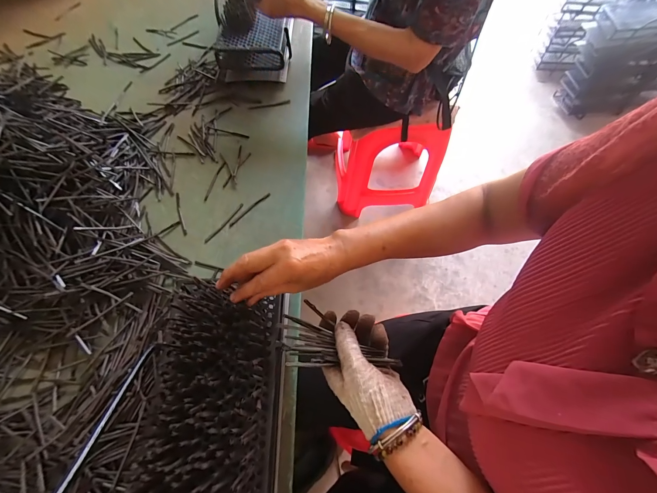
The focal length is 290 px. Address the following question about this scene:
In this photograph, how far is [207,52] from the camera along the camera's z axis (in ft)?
2.487

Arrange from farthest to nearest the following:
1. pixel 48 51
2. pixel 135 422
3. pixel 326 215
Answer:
pixel 326 215, pixel 48 51, pixel 135 422

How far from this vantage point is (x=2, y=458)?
14.76 inches

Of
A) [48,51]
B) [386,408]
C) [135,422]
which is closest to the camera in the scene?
[386,408]

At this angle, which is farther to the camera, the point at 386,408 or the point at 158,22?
the point at 158,22

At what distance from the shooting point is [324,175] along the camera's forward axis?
132.6 cm

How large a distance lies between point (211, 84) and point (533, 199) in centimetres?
71.9

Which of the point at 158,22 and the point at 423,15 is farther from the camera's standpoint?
the point at 158,22

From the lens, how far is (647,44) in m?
1.357

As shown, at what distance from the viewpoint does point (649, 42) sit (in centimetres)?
135.4

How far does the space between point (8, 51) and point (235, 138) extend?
0.696m

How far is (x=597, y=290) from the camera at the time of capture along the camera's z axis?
0.683 ft

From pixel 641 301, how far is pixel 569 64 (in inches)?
89.18

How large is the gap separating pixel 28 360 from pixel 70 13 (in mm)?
983

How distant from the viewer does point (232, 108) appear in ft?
2.195

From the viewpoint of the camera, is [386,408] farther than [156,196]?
No

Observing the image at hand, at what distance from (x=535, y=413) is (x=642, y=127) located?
21.8 centimetres

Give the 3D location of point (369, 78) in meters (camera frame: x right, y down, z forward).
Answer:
(0.110, -0.448, 0.778)

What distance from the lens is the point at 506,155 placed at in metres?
1.635

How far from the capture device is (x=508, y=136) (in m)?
1.628

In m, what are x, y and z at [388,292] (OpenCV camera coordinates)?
(0.227, 0.174, 1.099)

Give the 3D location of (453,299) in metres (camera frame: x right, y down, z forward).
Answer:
(0.477, 0.201, 1.109)

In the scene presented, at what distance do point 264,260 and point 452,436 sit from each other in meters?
0.319
